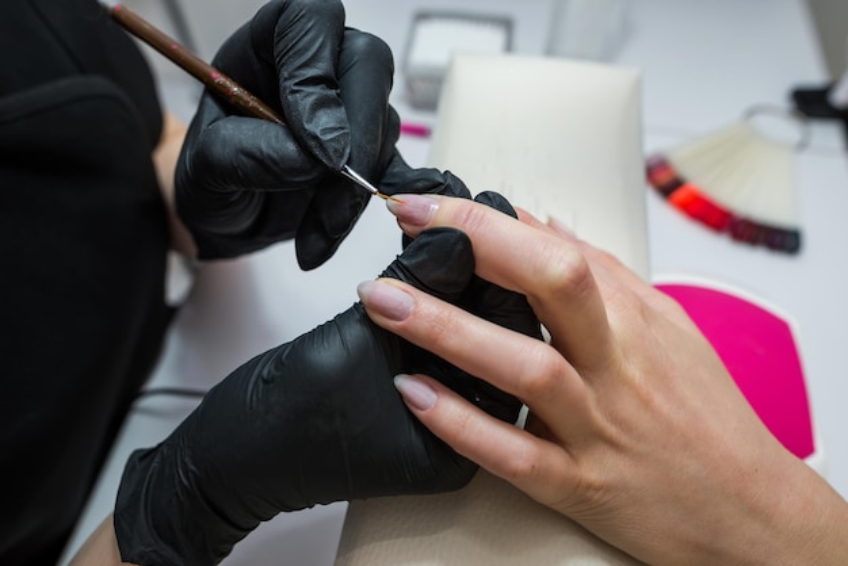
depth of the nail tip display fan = 16.0 inches
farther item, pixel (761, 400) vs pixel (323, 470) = pixel (761, 400)
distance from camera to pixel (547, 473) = 9.1 inches
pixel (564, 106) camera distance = 13.2 inches
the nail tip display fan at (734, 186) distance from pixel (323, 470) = 10.6 inches
